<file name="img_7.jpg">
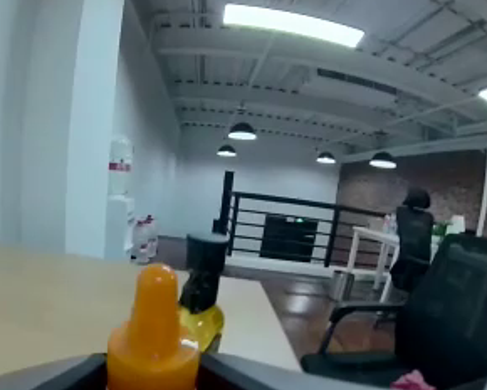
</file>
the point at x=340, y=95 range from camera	393.3 cm
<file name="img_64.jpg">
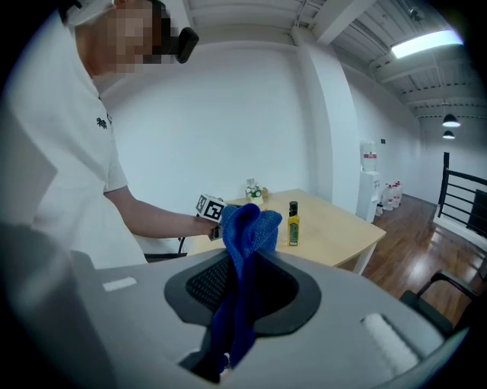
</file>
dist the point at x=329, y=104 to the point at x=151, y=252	306.5 cm
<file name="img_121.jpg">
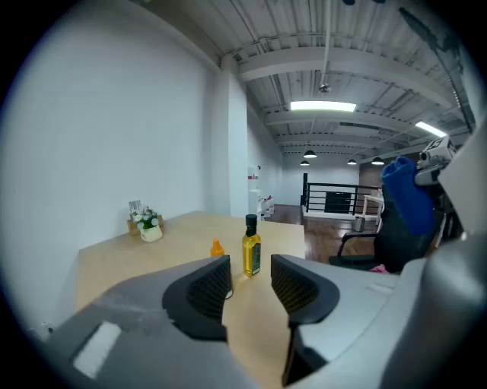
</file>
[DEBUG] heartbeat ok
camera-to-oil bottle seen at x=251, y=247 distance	30.9 cm
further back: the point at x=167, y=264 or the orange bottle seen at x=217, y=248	the point at x=167, y=264
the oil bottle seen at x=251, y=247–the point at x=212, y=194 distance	114.5 cm
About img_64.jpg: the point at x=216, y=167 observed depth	116.5 cm
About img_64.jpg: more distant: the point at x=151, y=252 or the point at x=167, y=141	the point at x=151, y=252
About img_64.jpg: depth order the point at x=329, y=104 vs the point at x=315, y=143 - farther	the point at x=315, y=143
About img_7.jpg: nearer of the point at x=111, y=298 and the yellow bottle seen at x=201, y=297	the yellow bottle seen at x=201, y=297
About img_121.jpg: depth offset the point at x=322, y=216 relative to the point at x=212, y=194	147.1 cm
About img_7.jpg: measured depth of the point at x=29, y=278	39.7 cm
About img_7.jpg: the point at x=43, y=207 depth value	85.6 cm
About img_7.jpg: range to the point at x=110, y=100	129.1 cm
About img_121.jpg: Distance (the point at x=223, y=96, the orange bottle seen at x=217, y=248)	161.6 cm
